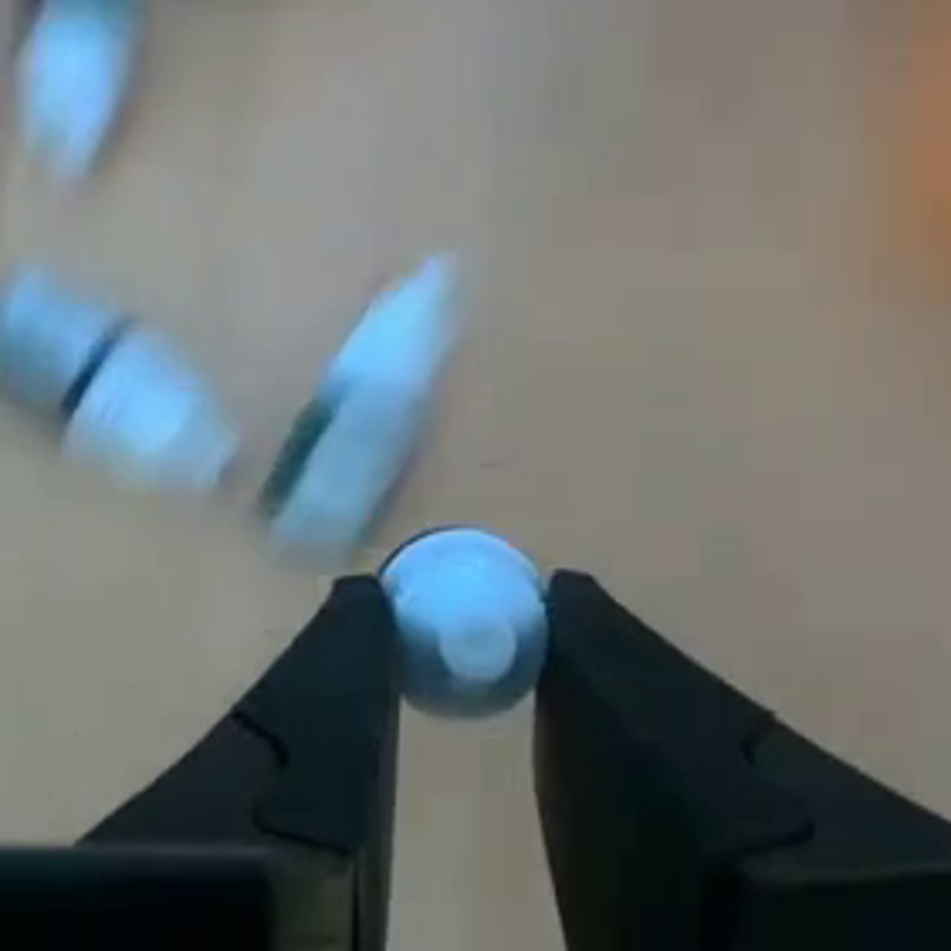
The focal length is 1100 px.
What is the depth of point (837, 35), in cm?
18.9
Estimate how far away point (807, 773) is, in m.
0.066
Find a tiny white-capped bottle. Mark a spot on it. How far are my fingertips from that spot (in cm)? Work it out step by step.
Where the fingertips would meet: at (430, 631), depth ~ 11.0 cm
Tiny white-capped bottle: at (458, 627), depth ~ 9.2 cm
Ahead = object depth - fingertip depth = 9.2 - 11.0 = -1.8 cm
Right of the fingertips ~ 0.1 cm
Down from the fingertips ~ -0.3 cm
Straight-line distance = sqrt(ahead**2 + right**2 + down**2) = sqrt((-1.8)**2 + 0.1**2 + (-0.3)**2) = 1.8 cm
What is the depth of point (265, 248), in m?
0.195
